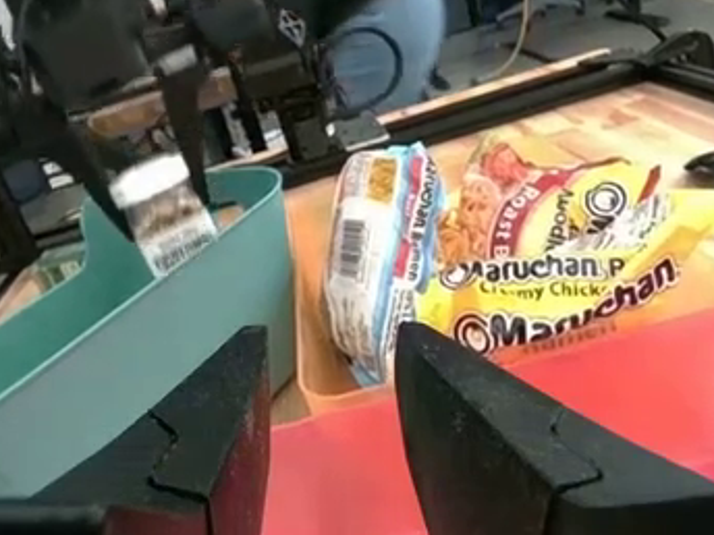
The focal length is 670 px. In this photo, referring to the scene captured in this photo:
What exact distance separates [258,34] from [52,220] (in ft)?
1.921

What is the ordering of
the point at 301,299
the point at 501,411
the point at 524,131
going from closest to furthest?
the point at 501,411
the point at 301,299
the point at 524,131

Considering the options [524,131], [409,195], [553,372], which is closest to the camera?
[553,372]

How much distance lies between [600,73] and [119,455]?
811 millimetres

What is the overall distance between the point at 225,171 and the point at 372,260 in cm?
14.1

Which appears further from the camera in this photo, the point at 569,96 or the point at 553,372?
the point at 569,96

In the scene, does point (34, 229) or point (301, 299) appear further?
point (34, 229)

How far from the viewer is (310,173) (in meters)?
0.752

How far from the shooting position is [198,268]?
316 millimetres

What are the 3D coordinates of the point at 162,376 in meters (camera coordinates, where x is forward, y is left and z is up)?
(0.297, 0.088, -0.049)

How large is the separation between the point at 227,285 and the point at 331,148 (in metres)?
0.450

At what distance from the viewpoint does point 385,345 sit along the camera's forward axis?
0.340 meters

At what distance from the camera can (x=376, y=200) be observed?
1.172 ft

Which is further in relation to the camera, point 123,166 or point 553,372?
point 123,166

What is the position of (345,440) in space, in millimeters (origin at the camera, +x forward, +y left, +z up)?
(276, 5, -70)

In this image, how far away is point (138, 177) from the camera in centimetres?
35.3

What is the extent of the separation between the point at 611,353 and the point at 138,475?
24.4cm

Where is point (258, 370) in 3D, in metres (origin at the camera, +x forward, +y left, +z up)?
(0.086, 0.013, -0.013)

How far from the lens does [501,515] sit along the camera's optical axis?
0.071 m

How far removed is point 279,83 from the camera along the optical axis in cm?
67.7

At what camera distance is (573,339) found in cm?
27.6

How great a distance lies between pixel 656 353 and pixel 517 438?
22.9 cm

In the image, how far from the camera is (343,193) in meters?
0.382
